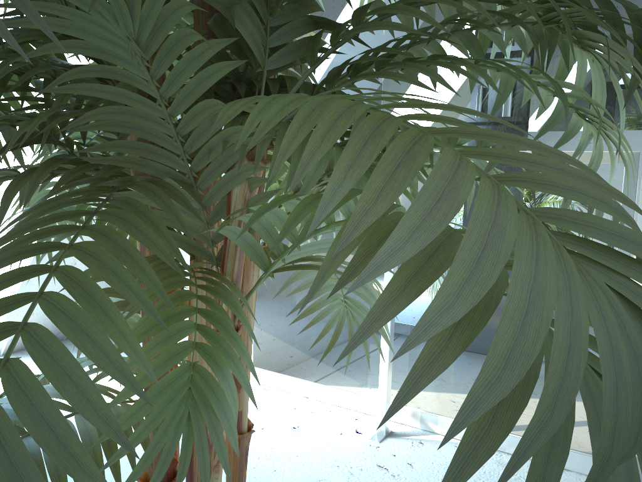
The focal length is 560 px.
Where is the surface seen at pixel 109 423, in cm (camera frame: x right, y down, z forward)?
(-11, 10, 29)

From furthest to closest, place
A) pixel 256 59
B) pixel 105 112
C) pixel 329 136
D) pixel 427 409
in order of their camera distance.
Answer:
pixel 427 409 → pixel 256 59 → pixel 105 112 → pixel 329 136

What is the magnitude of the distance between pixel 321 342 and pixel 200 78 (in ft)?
5.21

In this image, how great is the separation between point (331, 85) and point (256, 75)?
0.25 feet

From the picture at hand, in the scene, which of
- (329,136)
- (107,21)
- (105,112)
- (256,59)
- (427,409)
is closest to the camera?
(329,136)

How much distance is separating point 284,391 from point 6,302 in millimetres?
1754

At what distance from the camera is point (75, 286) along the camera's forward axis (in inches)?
14.2

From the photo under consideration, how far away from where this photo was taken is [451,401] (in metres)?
1.70

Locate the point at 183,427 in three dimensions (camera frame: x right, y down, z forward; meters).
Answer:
(-0.10, 0.13, 0.39)

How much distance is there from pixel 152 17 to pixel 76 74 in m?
0.08

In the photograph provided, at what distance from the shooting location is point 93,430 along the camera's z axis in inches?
19.3

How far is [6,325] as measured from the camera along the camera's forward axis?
13.2 inches

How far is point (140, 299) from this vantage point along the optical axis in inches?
14.0

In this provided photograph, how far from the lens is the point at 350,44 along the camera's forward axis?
1796 mm

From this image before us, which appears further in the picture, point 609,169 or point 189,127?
point 609,169

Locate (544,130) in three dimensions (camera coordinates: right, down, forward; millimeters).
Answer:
(254, -126, 632)

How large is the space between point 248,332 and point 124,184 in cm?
17

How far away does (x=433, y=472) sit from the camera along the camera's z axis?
1492 mm

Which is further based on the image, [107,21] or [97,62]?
[97,62]

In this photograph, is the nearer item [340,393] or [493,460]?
[493,460]

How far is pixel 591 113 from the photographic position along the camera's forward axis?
57 centimetres

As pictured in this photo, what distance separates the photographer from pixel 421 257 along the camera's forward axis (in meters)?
0.24

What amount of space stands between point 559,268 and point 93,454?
424mm
